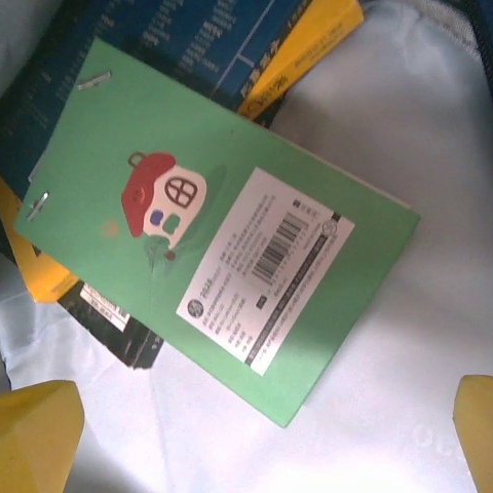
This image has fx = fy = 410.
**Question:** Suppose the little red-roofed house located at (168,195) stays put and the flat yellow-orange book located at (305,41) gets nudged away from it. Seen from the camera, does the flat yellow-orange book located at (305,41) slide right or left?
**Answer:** right

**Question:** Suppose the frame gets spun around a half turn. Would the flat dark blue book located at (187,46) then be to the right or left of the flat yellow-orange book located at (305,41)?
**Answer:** right

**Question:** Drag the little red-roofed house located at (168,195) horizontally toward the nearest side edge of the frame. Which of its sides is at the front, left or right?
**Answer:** left

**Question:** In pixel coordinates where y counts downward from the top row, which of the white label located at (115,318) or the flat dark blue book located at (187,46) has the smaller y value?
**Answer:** the flat dark blue book

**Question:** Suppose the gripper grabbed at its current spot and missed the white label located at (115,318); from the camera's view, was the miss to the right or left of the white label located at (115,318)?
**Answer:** right

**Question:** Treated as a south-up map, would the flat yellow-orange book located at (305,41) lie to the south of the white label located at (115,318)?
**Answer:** yes

